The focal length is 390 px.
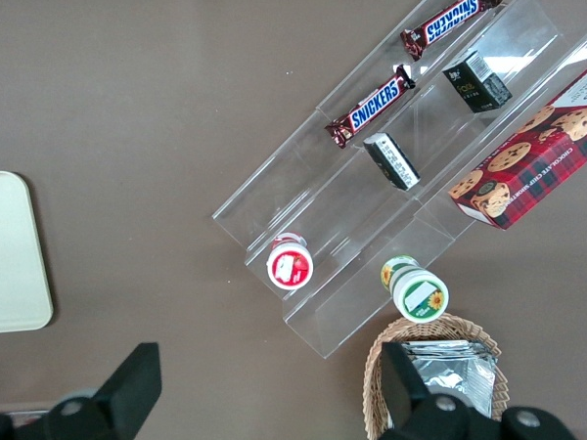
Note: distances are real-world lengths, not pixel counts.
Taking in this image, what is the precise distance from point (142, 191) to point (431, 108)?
0.454 m

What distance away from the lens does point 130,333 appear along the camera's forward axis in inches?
25.18

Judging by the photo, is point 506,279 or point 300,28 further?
point 506,279

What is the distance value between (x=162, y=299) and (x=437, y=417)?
1.939 feet

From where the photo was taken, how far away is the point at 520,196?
35.3 centimetres

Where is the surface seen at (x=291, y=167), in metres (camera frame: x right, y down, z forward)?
(-0.004, -0.080, 0.592)

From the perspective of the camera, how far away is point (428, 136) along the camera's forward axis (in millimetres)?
583

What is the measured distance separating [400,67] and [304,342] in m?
0.443

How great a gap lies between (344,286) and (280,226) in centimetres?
13.3

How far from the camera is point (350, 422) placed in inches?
26.32

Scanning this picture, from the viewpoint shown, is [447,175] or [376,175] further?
[376,175]

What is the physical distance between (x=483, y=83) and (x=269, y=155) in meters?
0.300

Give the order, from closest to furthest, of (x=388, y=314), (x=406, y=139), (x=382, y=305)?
(x=382, y=305) → (x=406, y=139) → (x=388, y=314)

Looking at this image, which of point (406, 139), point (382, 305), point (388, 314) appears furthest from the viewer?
point (388, 314)

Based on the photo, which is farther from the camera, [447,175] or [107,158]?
[107,158]

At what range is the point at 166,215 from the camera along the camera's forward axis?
0.604 metres

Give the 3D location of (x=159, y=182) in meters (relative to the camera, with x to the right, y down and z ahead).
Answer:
(-0.204, -0.058, 0.594)

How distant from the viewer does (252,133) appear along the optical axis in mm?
584

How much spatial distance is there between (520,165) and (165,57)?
48.2 cm

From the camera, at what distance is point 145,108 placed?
0.574 metres

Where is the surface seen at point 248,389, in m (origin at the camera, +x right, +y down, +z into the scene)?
(-0.074, 0.283, 0.655)

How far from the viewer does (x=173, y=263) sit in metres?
0.618

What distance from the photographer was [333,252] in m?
0.611
